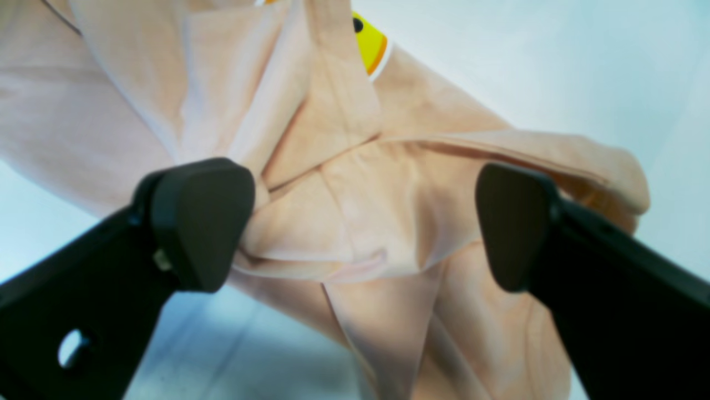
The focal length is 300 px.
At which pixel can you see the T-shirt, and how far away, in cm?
[355, 210], 13.0 cm

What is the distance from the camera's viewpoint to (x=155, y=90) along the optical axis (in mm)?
136

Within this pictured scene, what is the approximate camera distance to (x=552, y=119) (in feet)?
0.771

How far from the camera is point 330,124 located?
0.436ft

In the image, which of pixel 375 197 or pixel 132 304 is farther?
pixel 375 197

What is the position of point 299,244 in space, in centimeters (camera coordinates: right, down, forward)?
(-2.3, 1.8, 12.6)

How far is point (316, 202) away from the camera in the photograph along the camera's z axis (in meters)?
0.129

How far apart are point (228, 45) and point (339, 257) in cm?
10.1

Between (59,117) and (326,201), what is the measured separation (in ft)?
0.425

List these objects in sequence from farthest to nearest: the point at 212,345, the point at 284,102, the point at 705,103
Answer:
the point at 705,103
the point at 212,345
the point at 284,102

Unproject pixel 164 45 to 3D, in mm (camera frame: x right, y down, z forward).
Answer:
(-87, -71, 137)

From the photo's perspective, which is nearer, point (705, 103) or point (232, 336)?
point (232, 336)

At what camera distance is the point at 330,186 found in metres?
0.131

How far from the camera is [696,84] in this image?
252mm

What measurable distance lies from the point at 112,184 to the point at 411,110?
0.507 ft

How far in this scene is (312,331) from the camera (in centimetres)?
17.9

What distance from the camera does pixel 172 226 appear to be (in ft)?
0.200

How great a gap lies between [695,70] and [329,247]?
1.147 ft
